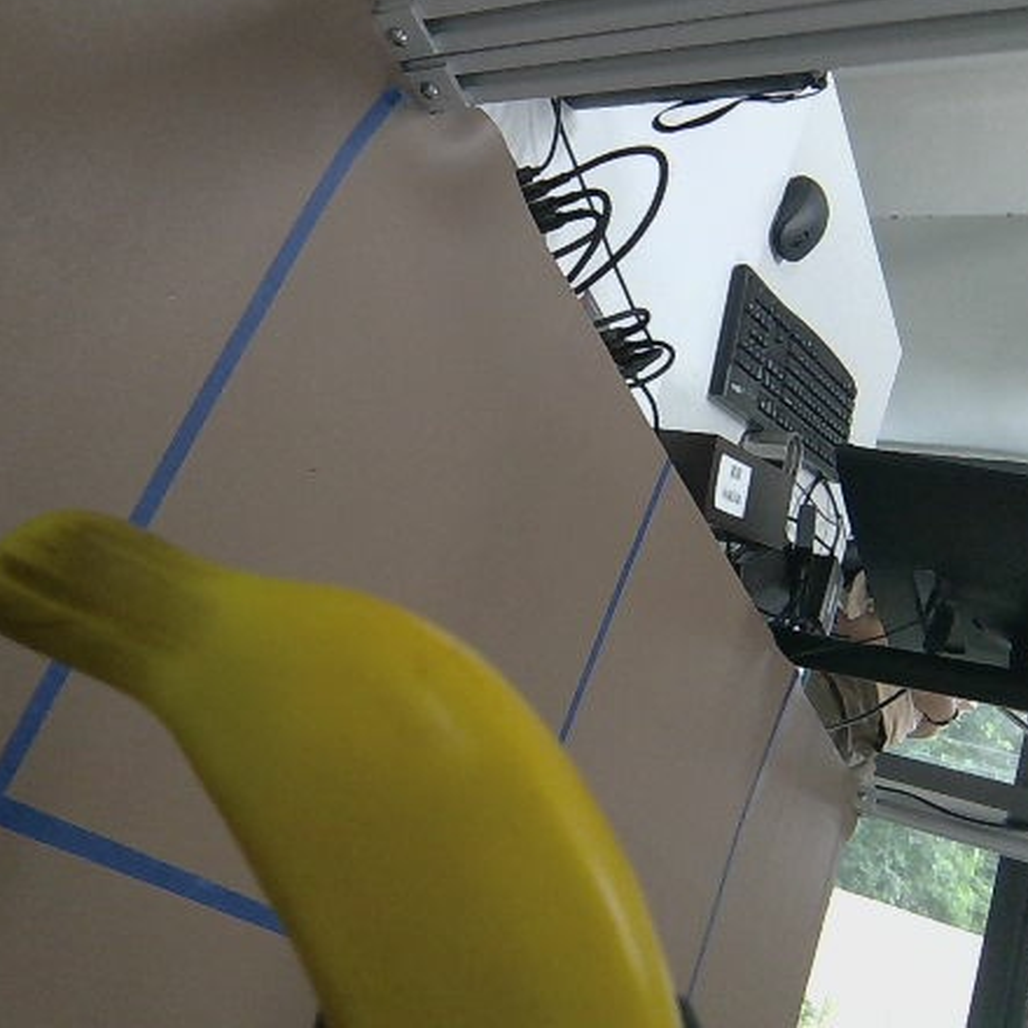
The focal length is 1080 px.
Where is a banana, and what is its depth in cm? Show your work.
Location: (393, 830)
Edge pixels: (248, 860), (484, 661)
Apparent size = √((484 - 248)² + (860 - 661)²) = 309 px
True size ≈ 4.6 cm
Depth = focal length × true size / apparent size = 1080 × 4.6 / 309 = 16.1 cm
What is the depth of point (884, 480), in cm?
102.7
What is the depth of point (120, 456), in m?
0.421
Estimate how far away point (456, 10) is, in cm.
47.7
